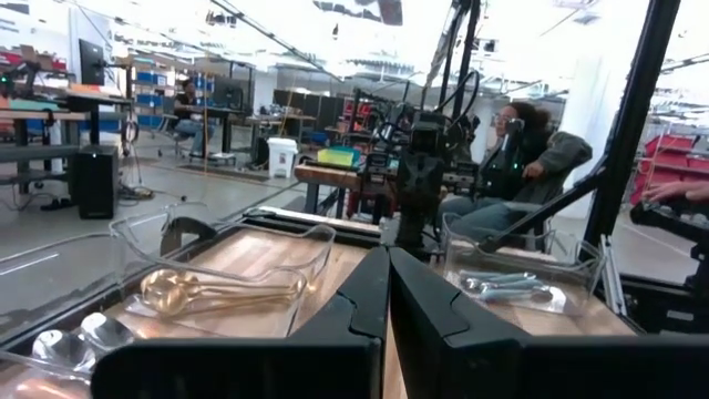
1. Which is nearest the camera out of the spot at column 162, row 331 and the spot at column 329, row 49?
Going with the spot at column 162, row 331.
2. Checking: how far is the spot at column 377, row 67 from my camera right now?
Approximately 524.6 cm.
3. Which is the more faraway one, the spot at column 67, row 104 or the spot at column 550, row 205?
The more distant is the spot at column 67, row 104.
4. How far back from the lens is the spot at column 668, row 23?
Somewhere near 60.1 cm.
